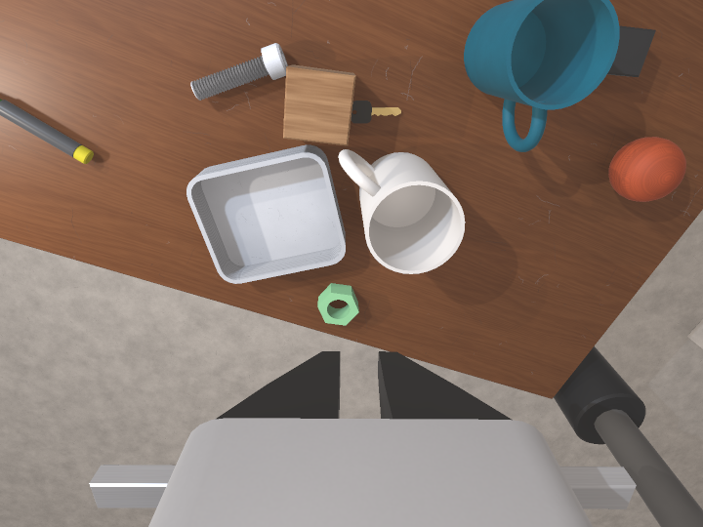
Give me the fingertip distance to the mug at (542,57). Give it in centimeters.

33.2 centimeters

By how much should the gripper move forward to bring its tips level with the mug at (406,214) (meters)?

0.275 meters

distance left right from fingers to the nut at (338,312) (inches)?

Left by 0.6 inches

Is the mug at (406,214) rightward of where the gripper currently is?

Yes

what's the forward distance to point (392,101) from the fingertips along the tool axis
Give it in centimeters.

27.3 centimeters

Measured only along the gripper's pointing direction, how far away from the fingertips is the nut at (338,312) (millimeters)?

275 millimeters

